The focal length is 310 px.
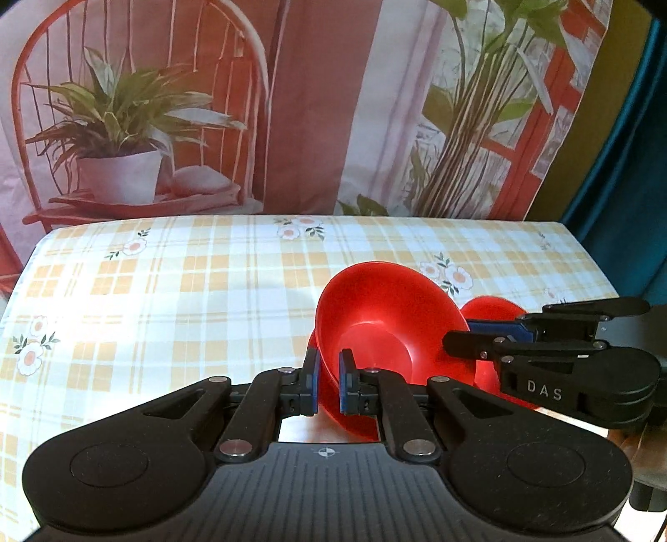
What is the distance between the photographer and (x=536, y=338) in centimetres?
17.3

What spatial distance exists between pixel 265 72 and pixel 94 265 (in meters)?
0.303

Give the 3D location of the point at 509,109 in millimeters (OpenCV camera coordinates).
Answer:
(282, -267, 367)

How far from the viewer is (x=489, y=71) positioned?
0.319m

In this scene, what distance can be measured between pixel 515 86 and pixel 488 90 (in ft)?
0.176

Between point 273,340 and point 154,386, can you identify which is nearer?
point 154,386

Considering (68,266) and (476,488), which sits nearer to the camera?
(476,488)

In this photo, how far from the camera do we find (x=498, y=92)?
34.3 cm

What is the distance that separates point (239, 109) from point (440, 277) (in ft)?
1.071

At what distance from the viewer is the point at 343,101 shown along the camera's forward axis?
0.356 meters

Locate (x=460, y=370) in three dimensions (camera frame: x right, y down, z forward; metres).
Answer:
(0.093, 0.062, 0.198)

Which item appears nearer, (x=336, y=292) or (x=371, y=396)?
(x=371, y=396)

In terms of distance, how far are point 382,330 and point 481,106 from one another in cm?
37.0

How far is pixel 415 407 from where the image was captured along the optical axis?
77 millimetres

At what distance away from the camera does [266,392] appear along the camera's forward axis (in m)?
0.087

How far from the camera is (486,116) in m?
0.376

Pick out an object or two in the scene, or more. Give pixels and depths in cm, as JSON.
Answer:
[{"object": "red bowl", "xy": [387, 329], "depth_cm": 23.5}, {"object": "checked tablecloth", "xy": [188, 283], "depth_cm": 29.2}]

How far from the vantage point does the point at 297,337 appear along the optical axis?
273 mm
